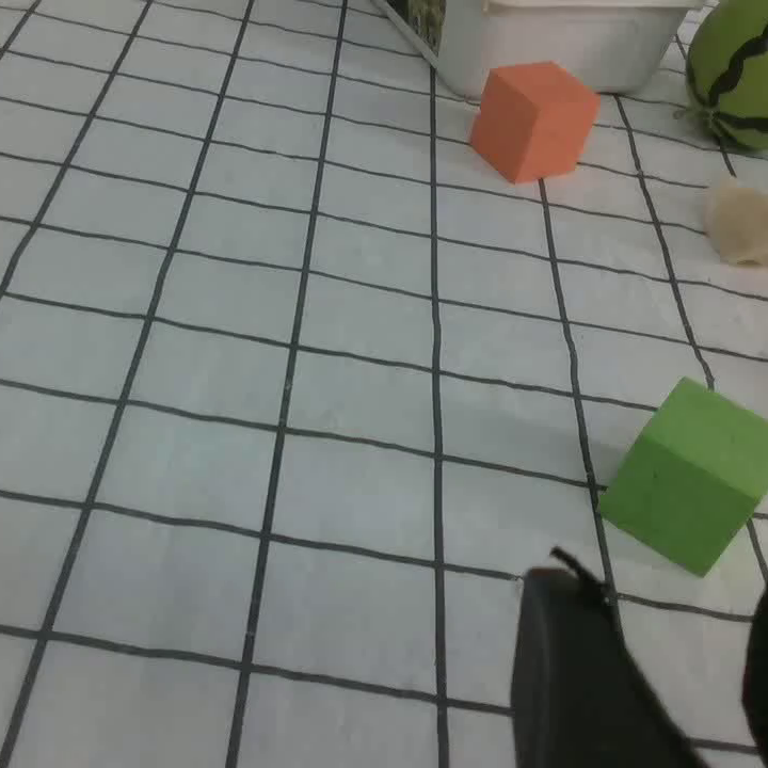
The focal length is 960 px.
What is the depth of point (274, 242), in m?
0.35
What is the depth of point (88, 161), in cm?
36.1
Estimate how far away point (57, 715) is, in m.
0.21
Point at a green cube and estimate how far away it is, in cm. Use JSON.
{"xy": [693, 474], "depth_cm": 25.5}
